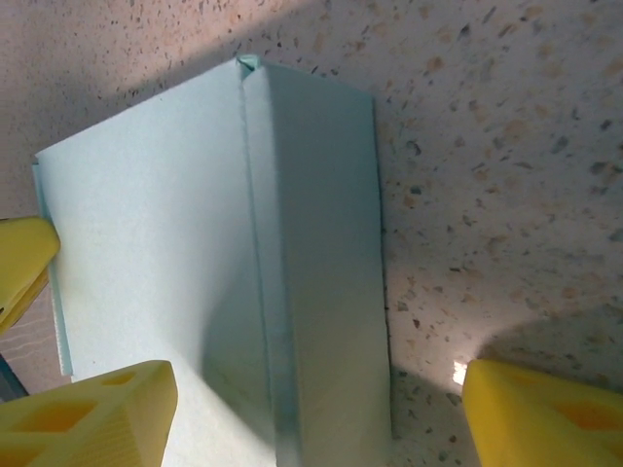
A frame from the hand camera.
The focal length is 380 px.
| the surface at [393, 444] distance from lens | 113 mm |
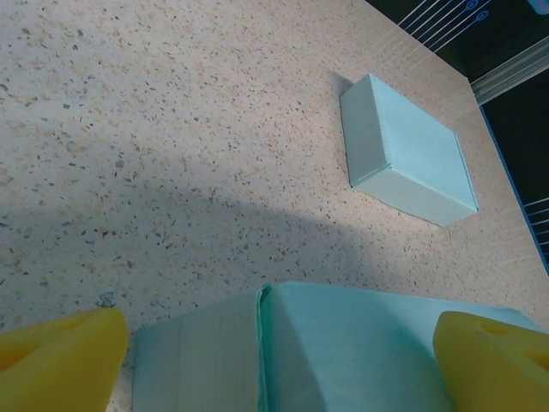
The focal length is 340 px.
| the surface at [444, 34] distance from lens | 565 mm |
